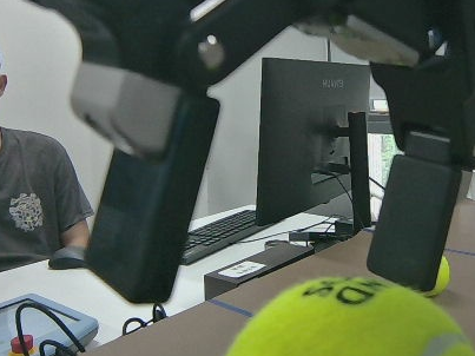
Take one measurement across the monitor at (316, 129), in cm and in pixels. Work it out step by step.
True size ≈ 31.4 cm
Endpoints: (313, 206), (319, 61)
Size in the image = √((319 − 313)² + (206 − 61)²) = 145 px
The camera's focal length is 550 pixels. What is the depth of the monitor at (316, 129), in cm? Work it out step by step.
Depth = focal length × true size / size in the image = 550 × 31.4 / 145 = 119.1 cm
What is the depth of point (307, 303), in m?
0.104
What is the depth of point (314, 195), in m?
1.191
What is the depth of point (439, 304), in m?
0.726
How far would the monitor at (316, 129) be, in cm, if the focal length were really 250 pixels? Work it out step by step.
Depth = focal length × true size / size in the image = 250 × 31.4 / 145 = 54.1 cm
